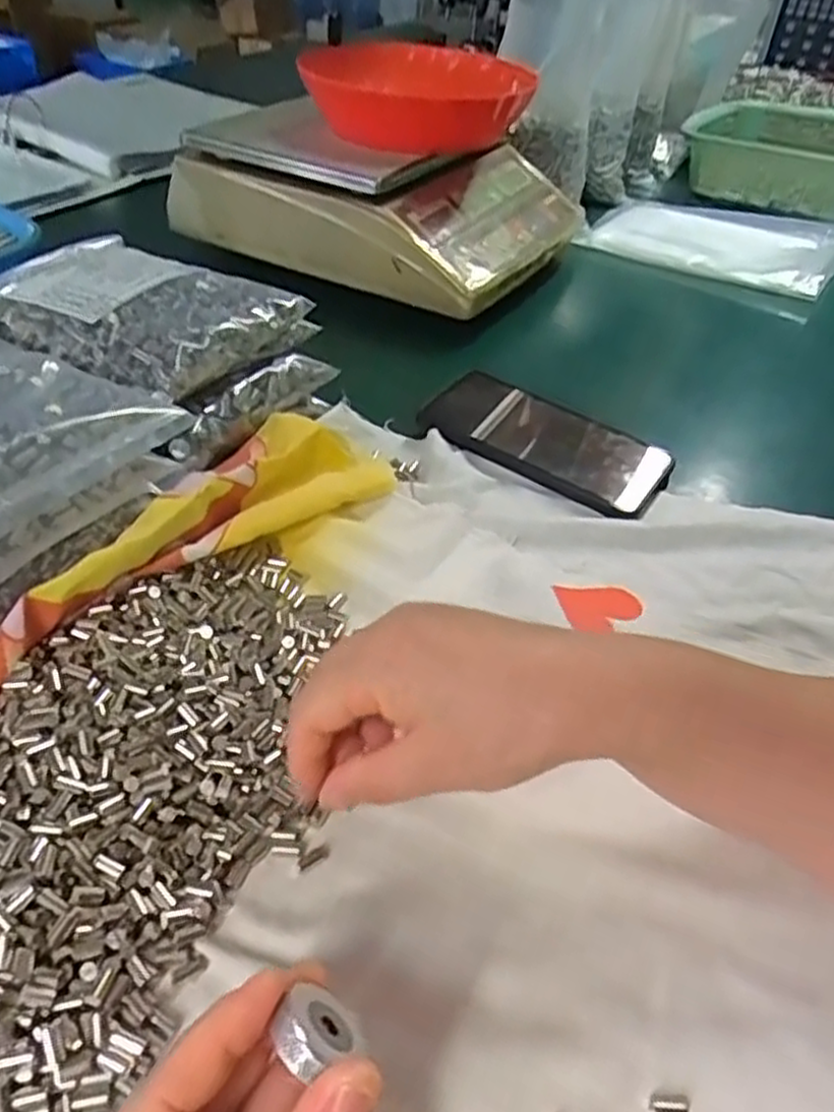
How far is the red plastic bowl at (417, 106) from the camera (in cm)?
69.6
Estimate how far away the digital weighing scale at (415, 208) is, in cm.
74.7
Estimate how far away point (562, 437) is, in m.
0.511
